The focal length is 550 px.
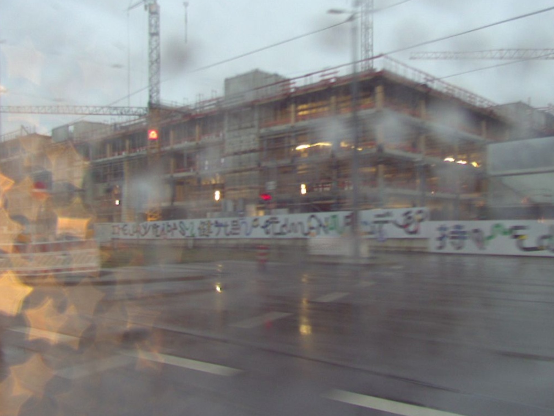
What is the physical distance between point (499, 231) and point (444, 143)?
120 ft

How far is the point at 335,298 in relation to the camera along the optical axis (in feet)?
36.7

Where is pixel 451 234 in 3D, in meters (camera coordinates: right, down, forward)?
(11.17, 1.66, 34.97)

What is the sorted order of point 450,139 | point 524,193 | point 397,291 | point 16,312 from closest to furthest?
point 397,291 → point 16,312 → point 524,193 → point 450,139

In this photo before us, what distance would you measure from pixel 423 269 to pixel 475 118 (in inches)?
1550

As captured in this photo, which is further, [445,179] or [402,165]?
[445,179]

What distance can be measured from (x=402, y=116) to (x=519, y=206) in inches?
585

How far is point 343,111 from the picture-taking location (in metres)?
54.7

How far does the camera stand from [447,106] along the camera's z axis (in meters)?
62.7

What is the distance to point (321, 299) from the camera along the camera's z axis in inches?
441

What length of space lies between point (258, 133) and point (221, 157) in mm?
5395

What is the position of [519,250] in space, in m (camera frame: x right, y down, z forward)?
(14.18, 2.41, 31.96)

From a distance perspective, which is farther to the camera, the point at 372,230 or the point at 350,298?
the point at 372,230

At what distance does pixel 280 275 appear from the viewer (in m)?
17.3

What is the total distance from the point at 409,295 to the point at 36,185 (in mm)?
11957

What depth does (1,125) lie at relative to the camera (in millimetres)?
16734

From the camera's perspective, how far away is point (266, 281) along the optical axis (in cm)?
1555

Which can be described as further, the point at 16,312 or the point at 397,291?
the point at 16,312

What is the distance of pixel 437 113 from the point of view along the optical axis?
218 feet

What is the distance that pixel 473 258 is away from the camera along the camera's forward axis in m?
33.8

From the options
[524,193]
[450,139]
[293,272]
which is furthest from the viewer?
[450,139]

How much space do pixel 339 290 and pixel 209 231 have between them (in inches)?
1776

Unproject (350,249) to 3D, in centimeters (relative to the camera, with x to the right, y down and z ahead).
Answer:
(383, 210, 2849)
